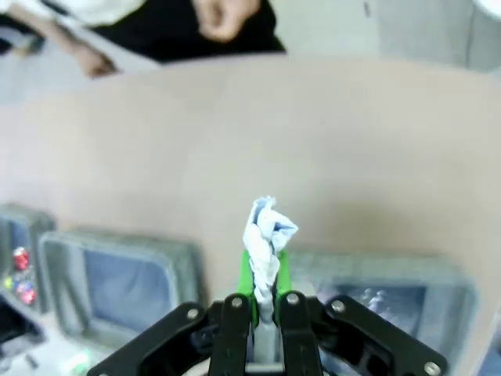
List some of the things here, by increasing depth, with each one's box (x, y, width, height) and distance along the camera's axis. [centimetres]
gray fabric storage bin: [289, 247, 189, 127]; 31.1 cm
gray fabric storage bin: [41, 230, 165, 121]; 46.9 cm
red wrapped candy: [16, 282, 21, 23]; 49.6 cm
red wrapped candy: [13, 247, 16, 23]; 50.0 cm
gray fabric storage bin: [0, 204, 55, 109]; 55.7 cm

